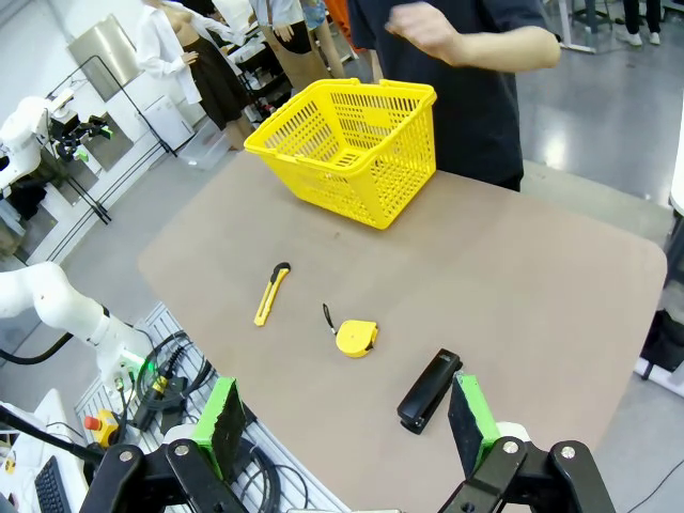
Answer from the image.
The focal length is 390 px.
Between pixel (26, 250) and the tape measure near (352, 339), the greater distance from the camera belongs to pixel (26, 250).
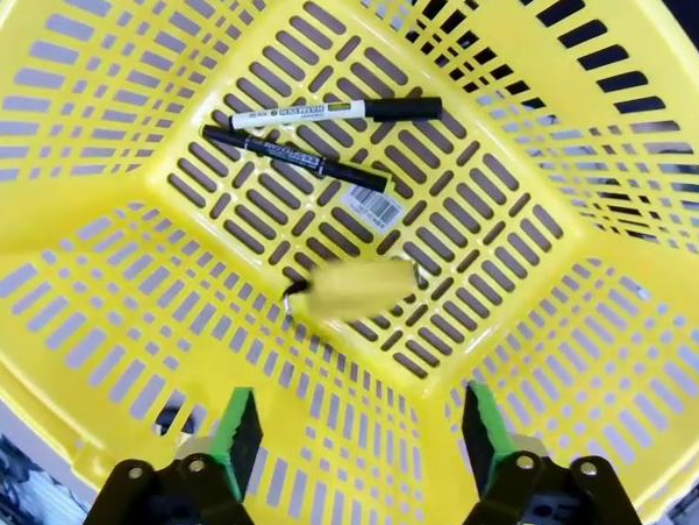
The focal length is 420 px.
Between the white-barrelled black marker near (334, 111) and the basket near (101, 214), the greater distance from the camera belongs to the white-barrelled black marker.
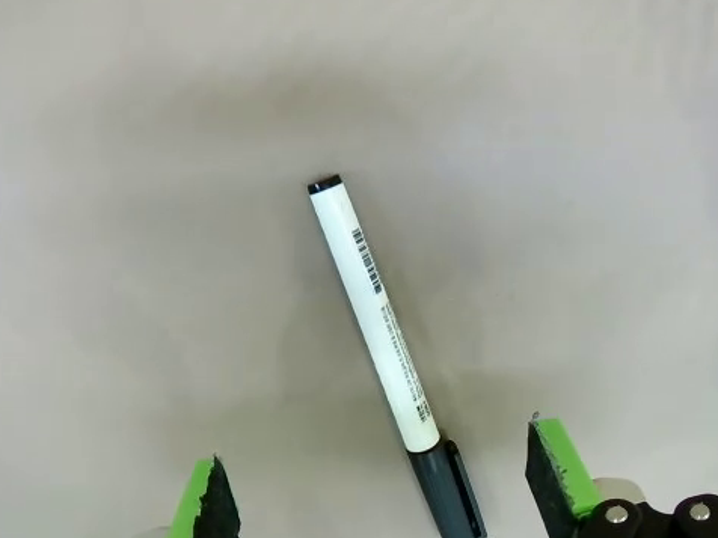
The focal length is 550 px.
Between pixel (637, 106) and pixel (216, 430), the greater distance from the camera belongs to pixel (216, 430).
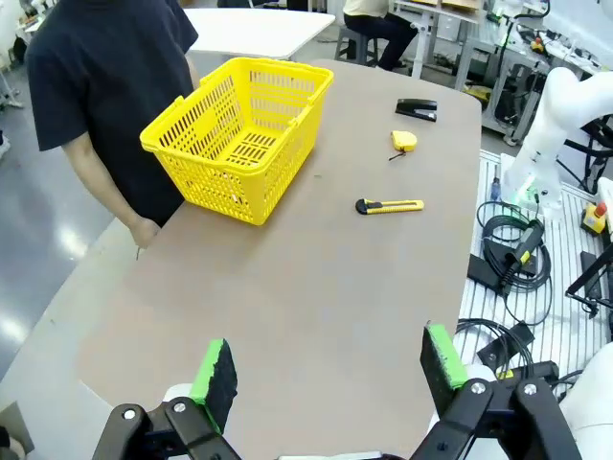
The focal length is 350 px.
Between the basket near (240, 134) and the table near (288, 288), the greater distance from the camera belongs to the basket.
